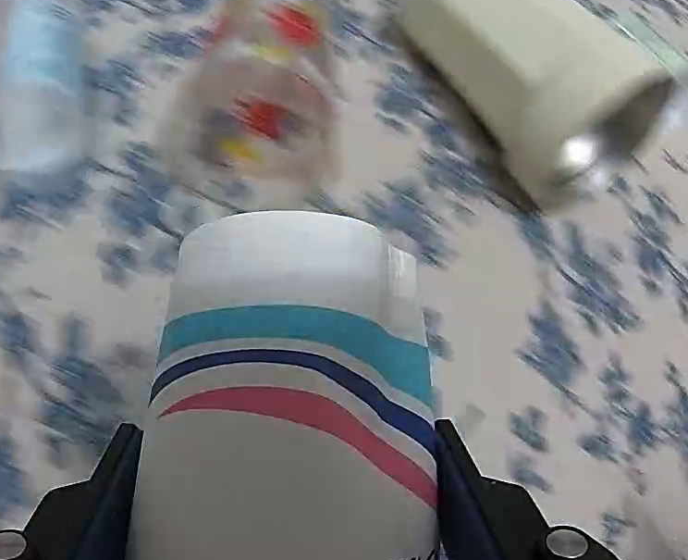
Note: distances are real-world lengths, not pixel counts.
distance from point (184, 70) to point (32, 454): 0.195 m.
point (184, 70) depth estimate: 0.266 m.
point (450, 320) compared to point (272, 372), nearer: Point (272, 372).
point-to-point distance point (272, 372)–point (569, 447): 0.176 m.
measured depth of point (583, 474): 0.215 m.
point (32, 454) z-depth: 0.176 m.
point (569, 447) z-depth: 0.219 m.
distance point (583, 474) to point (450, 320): 0.088 m.
